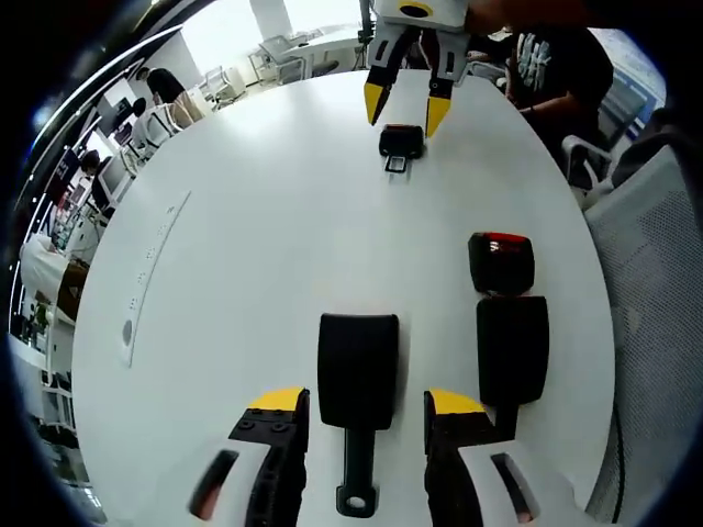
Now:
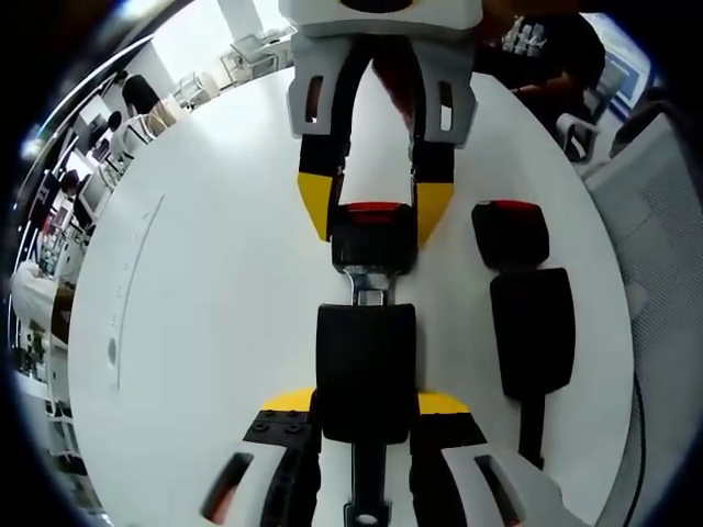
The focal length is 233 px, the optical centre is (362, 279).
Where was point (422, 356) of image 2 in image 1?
[412, 360]
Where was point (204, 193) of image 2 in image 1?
[230, 195]
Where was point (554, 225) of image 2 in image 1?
[545, 253]
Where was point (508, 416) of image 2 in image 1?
hidden
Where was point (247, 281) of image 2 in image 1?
[268, 282]
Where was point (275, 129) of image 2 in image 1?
[300, 140]
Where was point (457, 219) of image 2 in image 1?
[456, 245]
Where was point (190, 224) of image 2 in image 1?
[216, 222]
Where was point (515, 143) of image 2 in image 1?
[522, 174]
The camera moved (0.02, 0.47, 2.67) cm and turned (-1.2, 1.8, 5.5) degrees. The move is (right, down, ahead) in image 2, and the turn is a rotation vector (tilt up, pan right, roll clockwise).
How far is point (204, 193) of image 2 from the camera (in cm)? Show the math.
Match in image 1: (230, 195)
Lens distortion: too large to triangulate
Depth by eye ≈ 21.4 cm
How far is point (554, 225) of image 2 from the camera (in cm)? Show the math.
Match in image 1: (545, 253)
Lens distortion: too large to triangulate
Depth by eye ≈ 14.3 cm
